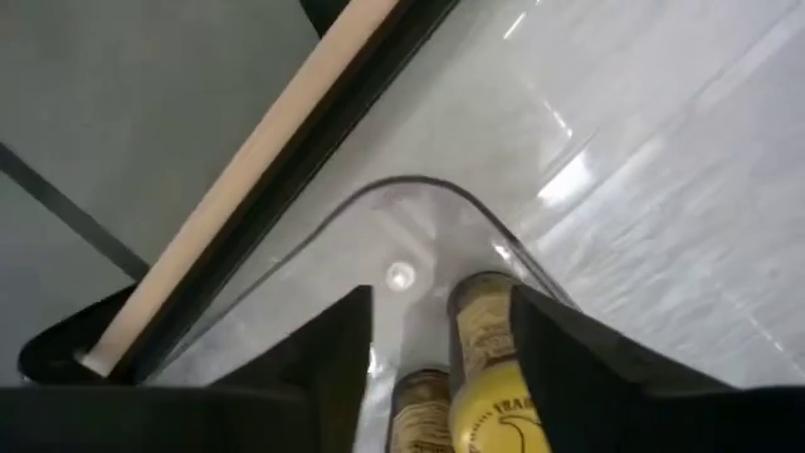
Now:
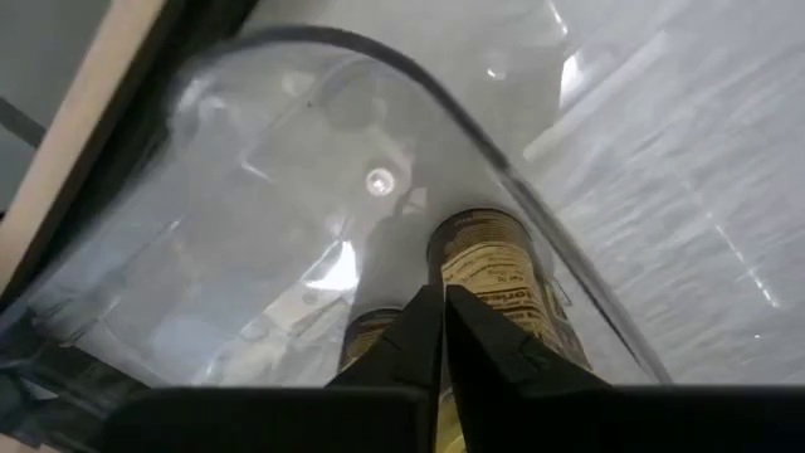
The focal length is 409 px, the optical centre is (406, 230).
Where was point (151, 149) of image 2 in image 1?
[252, 243]
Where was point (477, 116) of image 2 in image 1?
[491, 214]
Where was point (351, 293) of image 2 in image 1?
[396, 358]
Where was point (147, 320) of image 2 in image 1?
hidden
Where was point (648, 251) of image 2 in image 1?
[638, 315]
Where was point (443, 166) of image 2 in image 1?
[468, 251]
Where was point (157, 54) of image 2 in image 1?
[270, 179]
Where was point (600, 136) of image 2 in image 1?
[584, 226]
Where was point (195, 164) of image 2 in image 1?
[283, 254]
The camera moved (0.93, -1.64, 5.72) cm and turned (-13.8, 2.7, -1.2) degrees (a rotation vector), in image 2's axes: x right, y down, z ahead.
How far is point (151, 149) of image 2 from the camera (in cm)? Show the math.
Match in image 1: (252, 243)
Lens distortion: small
With the camera's turn undone = (252, 243) rotated by (13.8, -2.7, 1.2) degrees = (226, 139)
Shift in x = 226 − 151 = 75 px
Pixels from centre = 226 − 406 = -180 px
Depth = (focal length × move right − pixels from centre × move ahead) / shift = (409 × 0.93 − (-180) × 5.72) / 75 = (380.37 − (-1029.6)) / 75 = 1409.97 / 75 = 18.8 cm
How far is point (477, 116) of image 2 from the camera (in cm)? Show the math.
Match in image 1: (491, 214)
Lens distortion: small
With the camera's turn undone = (491, 214) rotated by (13.8, -2.7, 1.2) degrees = (475, 115)
Shift in x = 475 − 477 = -2 px, too small to triangulate
Depth ≈ 16.9 cm
